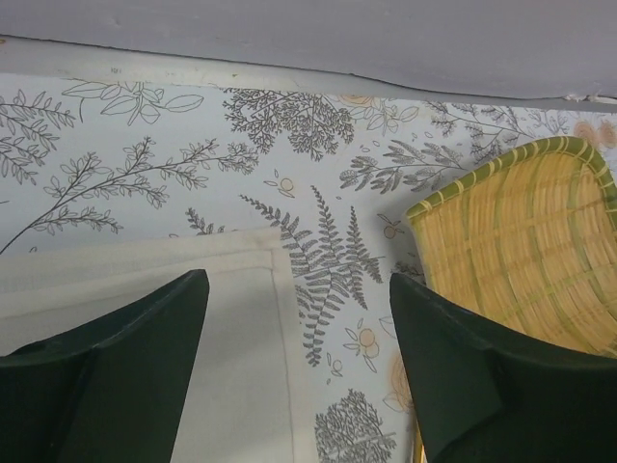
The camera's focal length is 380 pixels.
Estimate how far from the lens the surface at (526,95) is. Reply in plain English.
The surface at (526,95) sits about 0.324 metres away.

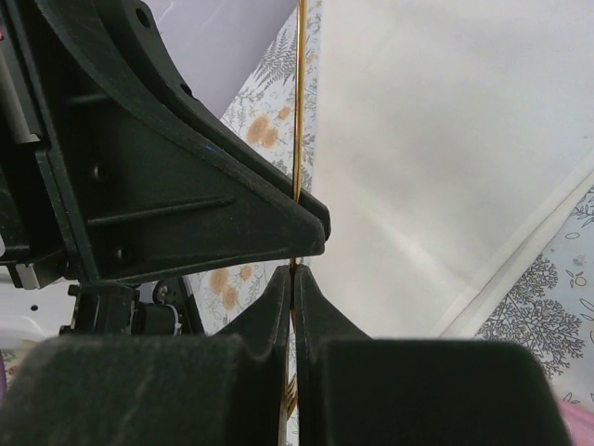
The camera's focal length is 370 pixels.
Estimate how far from the lens the surface at (16,321) is. Reply in plain English.
The surface at (16,321) sits about 0.373 metres away.

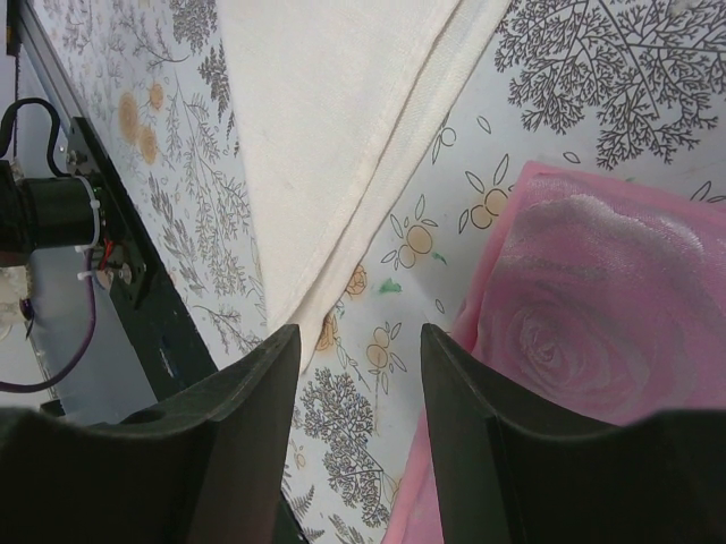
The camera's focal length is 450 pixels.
Estimate how far from the lens the surface at (683,32) is. Reply in plain English.
The surface at (683,32) sits about 0.116 metres away.

